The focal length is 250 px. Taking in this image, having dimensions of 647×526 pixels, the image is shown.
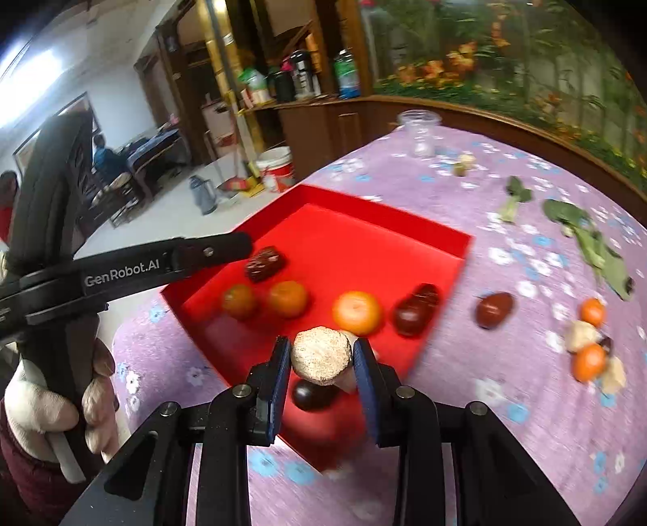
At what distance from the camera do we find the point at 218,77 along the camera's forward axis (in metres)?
1.54

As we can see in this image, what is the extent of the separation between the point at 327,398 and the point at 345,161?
386mm

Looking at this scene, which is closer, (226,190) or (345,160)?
(345,160)

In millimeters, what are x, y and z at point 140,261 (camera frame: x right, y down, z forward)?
(-68, -7, 76)

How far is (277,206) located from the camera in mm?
311

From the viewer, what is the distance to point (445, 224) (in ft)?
0.89

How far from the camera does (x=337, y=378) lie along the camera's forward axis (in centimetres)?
10.9

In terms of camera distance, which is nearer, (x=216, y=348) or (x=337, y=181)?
(x=216, y=348)

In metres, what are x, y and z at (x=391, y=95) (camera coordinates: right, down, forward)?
(0.399, -1.024, 1.066)

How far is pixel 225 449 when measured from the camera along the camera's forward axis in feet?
0.17

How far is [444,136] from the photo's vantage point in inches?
18.84

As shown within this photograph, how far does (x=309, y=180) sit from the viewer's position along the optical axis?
38.7 cm

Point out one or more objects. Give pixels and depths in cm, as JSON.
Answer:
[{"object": "dark red fruit", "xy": [493, 309], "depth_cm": 16.2}]

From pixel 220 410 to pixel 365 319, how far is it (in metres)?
0.13

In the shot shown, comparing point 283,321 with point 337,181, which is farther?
point 337,181

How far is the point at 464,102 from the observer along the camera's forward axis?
84.0 centimetres

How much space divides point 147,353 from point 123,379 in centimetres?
4.5

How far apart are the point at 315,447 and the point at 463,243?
0.727 ft
